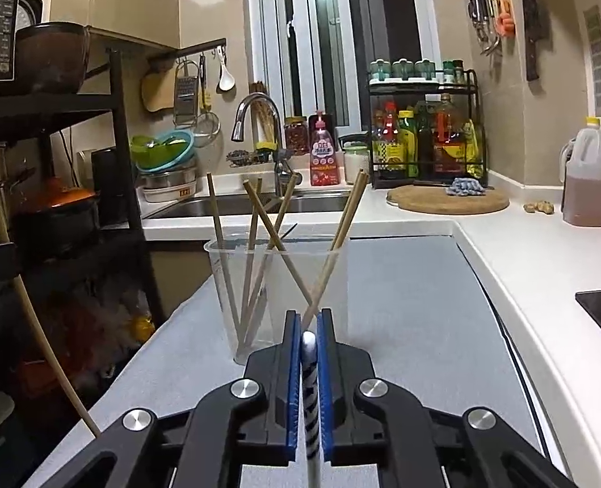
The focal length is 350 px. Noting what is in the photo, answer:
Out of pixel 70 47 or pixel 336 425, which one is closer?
pixel 336 425

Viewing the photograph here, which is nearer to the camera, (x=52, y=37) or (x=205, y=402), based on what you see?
(x=205, y=402)

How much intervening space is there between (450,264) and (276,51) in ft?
3.96

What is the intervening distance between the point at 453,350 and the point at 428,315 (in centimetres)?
8.8

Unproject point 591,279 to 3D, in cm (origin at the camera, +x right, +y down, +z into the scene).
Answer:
(42.7, 5.5, 37.8)

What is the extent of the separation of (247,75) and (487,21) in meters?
0.93

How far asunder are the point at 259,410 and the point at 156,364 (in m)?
0.40

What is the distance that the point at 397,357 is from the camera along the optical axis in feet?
1.27

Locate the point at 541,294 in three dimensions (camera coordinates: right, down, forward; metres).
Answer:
(0.315, 0.068, 0.373)

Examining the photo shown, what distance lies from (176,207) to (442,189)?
929 millimetres

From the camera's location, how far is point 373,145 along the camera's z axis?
1.18m

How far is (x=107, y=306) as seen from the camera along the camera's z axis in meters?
0.92

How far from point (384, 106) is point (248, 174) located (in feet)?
2.01

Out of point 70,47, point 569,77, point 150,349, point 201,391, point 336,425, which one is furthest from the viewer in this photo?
point 569,77

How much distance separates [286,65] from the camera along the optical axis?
1.35 m

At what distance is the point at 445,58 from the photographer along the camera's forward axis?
1123 millimetres

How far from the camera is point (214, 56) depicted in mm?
1267

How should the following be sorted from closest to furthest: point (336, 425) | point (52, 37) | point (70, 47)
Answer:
1. point (336, 425)
2. point (52, 37)
3. point (70, 47)

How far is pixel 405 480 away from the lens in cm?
5.1

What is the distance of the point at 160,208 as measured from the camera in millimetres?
1201

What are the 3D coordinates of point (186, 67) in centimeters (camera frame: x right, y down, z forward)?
(-49.5, -75.9, 130.5)

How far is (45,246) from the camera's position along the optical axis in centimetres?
67.6

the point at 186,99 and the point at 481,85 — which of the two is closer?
the point at 481,85
